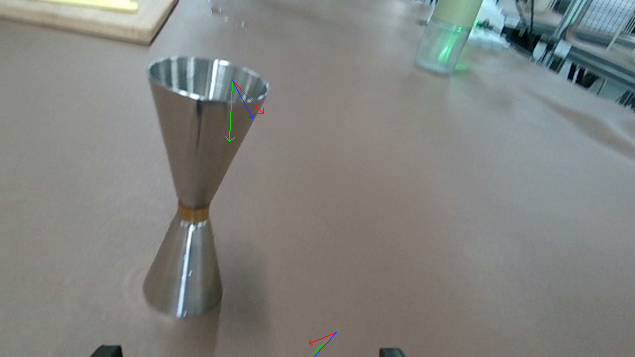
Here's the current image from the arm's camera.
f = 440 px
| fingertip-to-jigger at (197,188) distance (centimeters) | 7.1 |
